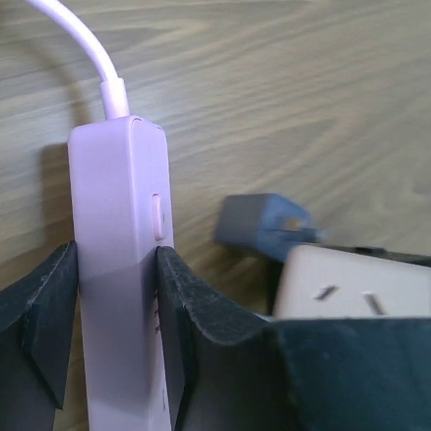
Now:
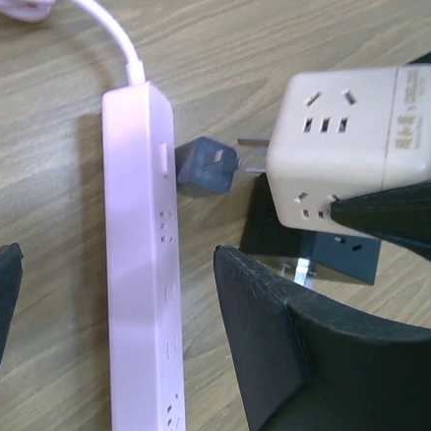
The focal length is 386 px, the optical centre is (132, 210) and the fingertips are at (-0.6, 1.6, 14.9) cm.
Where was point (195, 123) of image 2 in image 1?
[257, 166]
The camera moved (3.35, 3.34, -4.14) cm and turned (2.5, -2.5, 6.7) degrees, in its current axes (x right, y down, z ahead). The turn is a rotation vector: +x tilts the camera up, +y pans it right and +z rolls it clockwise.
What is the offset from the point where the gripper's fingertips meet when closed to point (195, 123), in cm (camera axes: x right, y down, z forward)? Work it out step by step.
In image 1: (257, 166)
Lens distortion: small
Corrected for the turn = (257, 166) rotated by (-2.5, 2.5, -6.7) degrees = (270, 167)
Disparity in x = 270 - 195 = 75 px
Pixels from centre = 270 - 132 = 138 px
Depth = (focal length * move right - pixels from centre * move ahead) / disparity = (386 * 3.35 - 138 * (-4.14)) / 75 = (1293.1 - (-571.32)) / 75 = 1864.42 / 75 = 24.9 cm
Right of the camera = (x - centre x) * depth / focal length = (195 - 132) * 24.9 / 386 = 4.1 cm
Down from the camera = (y - centre y) * depth / focal length = (123 - 210) * 24.9 / 386 = -5.6 cm
From the fingertips = (right, down, depth) - fingertips = (4.1, -5.6, 24.9) - (-0.6, 1.6, 14.9) = (4.7, -7.2, 10.0) cm
Is that point where the fingertips would close? no
